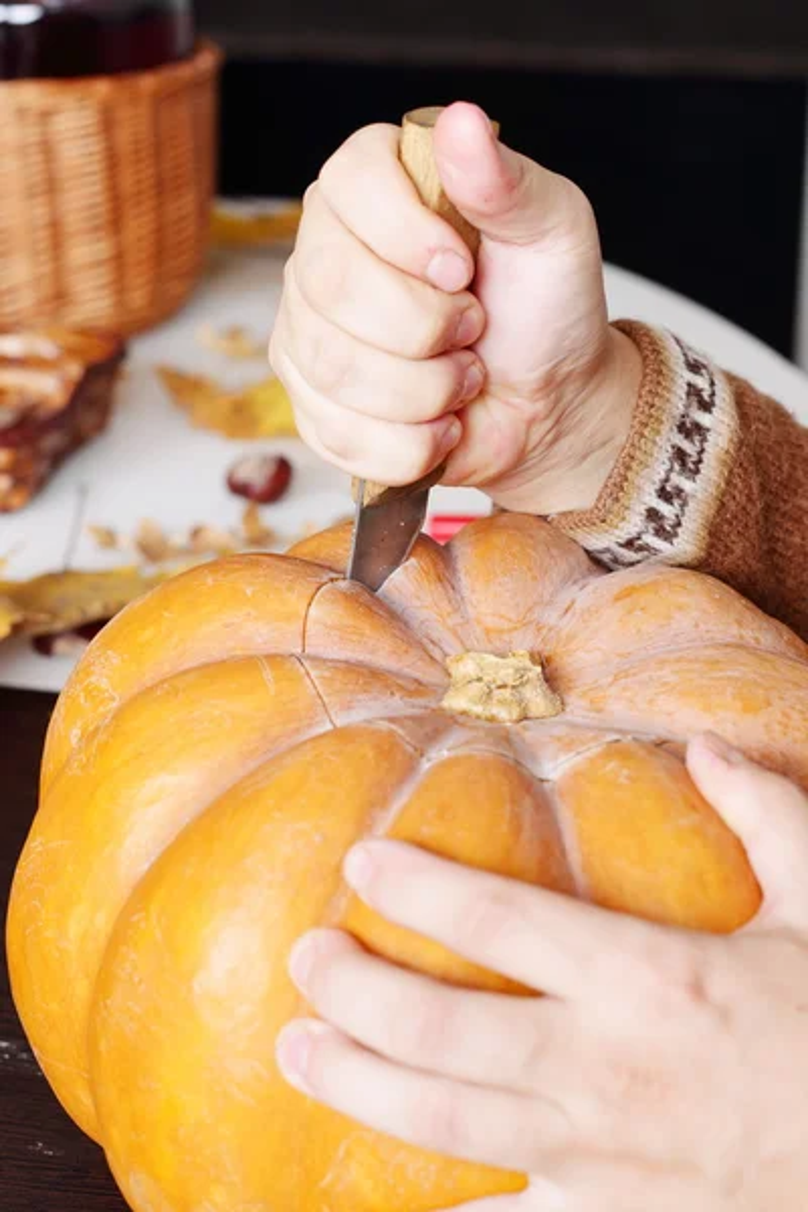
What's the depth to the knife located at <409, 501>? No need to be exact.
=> approximately 0.62 meters
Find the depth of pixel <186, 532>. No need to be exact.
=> approximately 0.92 meters
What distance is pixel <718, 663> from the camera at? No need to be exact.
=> approximately 0.57 meters
